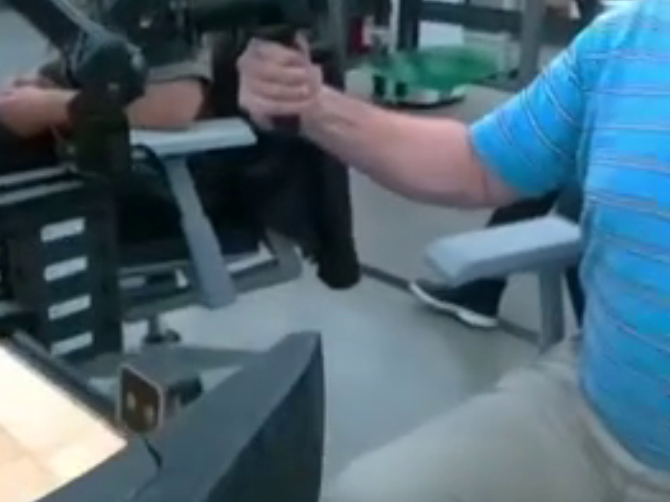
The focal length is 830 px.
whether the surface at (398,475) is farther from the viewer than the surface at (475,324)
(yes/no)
no

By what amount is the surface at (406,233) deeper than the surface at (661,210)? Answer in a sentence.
Depth difference is 256 centimetres.

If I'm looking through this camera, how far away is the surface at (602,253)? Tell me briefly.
Roughly 75 centimetres from the viewpoint.

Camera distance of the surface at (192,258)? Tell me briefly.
Around 158 centimetres.

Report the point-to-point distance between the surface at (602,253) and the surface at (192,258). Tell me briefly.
About 97 centimetres.

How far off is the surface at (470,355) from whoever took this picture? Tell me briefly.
Looks like 242 centimetres.

